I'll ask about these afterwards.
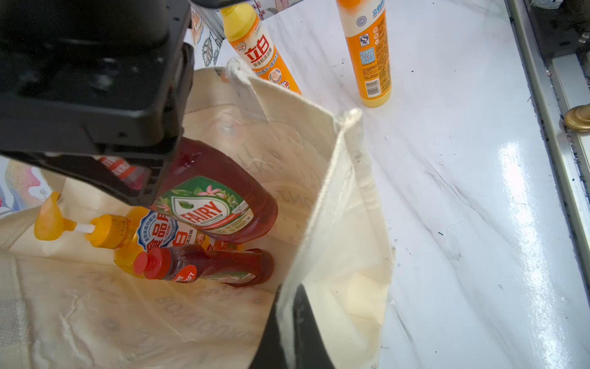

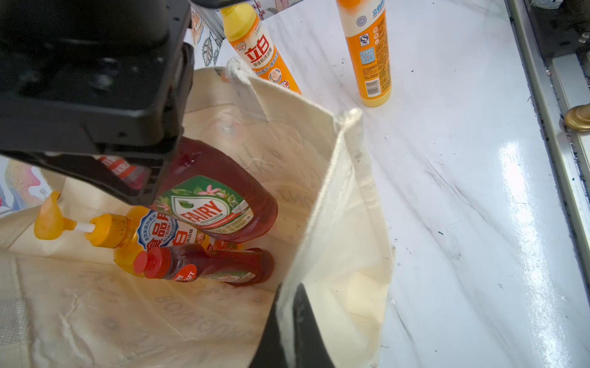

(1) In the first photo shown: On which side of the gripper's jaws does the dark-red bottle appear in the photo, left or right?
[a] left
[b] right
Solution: [a]
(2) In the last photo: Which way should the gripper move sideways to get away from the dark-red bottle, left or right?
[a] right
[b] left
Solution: [a]
